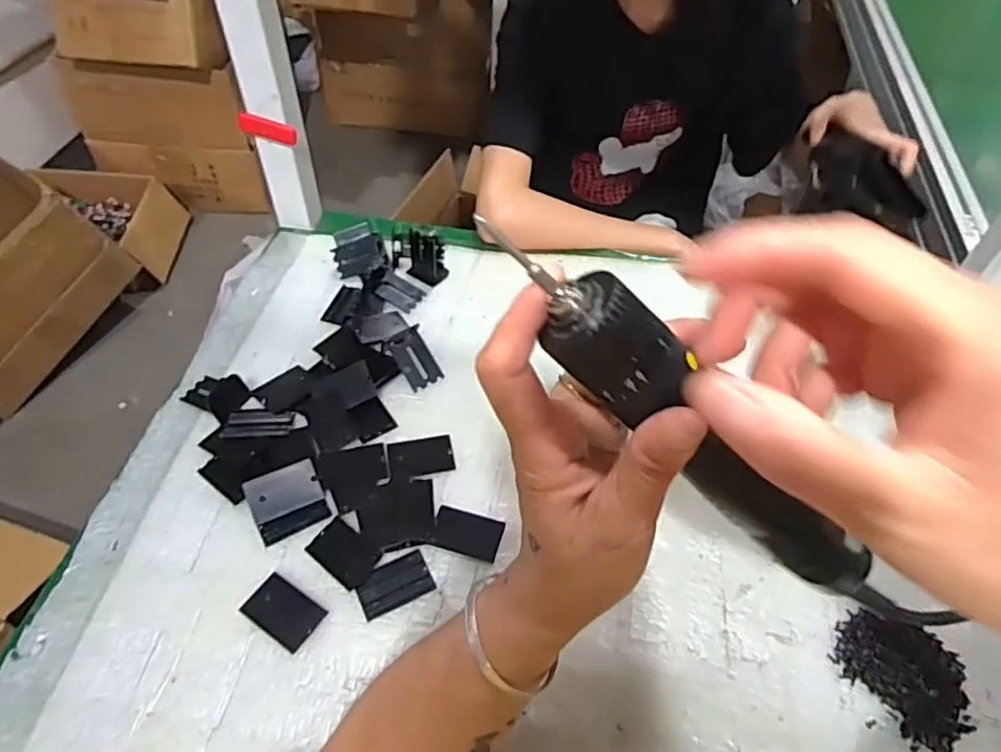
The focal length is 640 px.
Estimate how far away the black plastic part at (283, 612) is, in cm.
46.9
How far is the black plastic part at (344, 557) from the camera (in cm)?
50.1
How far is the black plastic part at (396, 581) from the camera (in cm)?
48.6
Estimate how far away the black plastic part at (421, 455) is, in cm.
55.3
